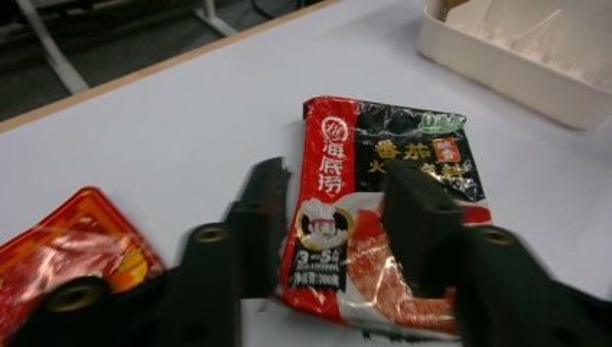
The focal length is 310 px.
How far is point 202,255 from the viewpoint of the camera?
64 mm

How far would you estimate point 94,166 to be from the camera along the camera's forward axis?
0.845ft

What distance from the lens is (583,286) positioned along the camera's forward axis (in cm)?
21.7

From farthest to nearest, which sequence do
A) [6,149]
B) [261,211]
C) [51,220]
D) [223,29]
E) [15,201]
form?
[223,29]
[6,149]
[15,201]
[51,220]
[261,211]

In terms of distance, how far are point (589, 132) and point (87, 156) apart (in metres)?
0.488

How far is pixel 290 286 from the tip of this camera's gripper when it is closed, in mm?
81

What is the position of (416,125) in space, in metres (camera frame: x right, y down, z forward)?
(0.099, -0.044, 0.283)

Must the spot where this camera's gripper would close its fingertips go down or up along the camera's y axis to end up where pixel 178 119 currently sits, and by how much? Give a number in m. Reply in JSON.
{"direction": "up", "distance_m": 0.060}

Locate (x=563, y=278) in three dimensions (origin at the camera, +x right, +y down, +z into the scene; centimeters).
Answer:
(18.2, 7.4, 22.0)

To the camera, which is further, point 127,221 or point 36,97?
point 36,97

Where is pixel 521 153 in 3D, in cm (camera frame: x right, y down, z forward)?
(20.7, -1.9, 29.9)

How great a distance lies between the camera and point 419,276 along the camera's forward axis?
0.078m

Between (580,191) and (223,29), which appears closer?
(580,191)

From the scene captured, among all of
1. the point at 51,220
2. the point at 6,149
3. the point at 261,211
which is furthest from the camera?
the point at 6,149

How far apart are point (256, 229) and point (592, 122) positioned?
382 millimetres

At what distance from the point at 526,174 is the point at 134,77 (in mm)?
414

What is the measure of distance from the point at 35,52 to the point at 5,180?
1.673 meters

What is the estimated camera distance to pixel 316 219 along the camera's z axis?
20.8cm

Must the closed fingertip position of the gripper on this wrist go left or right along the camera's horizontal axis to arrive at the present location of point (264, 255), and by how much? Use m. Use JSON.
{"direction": "left", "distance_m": 0.020}

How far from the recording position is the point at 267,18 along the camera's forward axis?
5.887 feet

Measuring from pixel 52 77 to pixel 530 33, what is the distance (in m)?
1.686

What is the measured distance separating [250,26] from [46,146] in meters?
1.671

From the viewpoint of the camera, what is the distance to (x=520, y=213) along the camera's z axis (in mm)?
254

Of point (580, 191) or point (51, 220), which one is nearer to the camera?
point (51, 220)

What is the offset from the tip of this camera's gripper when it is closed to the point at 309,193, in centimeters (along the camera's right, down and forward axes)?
(-0.7, 0.6, 10.5)

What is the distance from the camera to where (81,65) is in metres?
1.405

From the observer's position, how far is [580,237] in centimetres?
24.3
